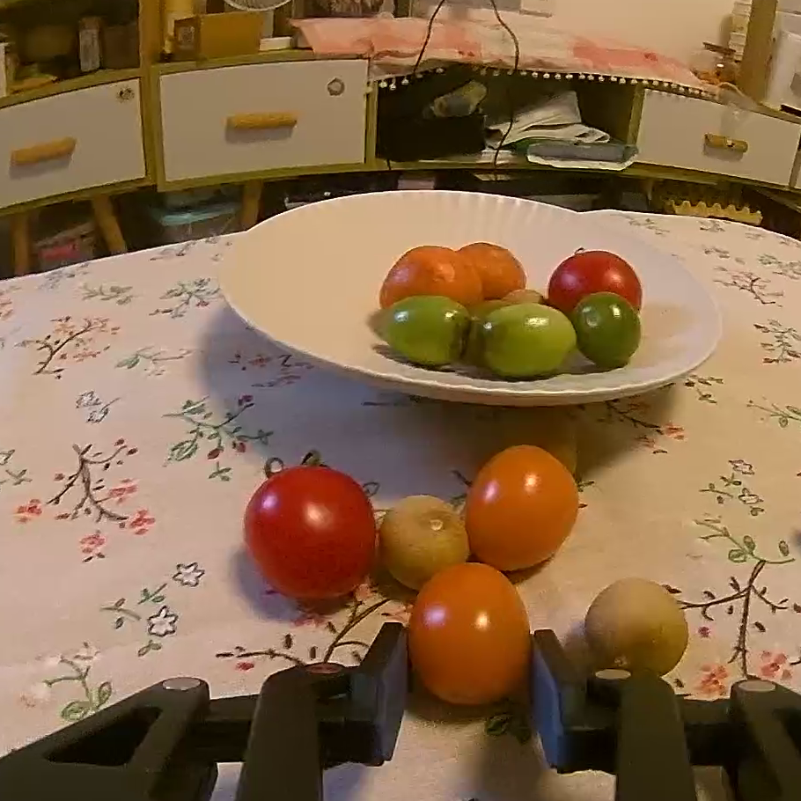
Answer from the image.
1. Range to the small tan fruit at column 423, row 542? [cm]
17.4cm or so.
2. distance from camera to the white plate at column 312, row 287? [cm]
Roughly 27.2cm.
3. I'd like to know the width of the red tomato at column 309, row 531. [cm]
That'd be about 3.6cm.
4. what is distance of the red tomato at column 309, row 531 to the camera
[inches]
Around 6.5in.
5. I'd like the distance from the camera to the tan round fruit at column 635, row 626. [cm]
Roughly 15.3cm.
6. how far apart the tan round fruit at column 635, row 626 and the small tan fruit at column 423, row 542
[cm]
5.9cm or so.
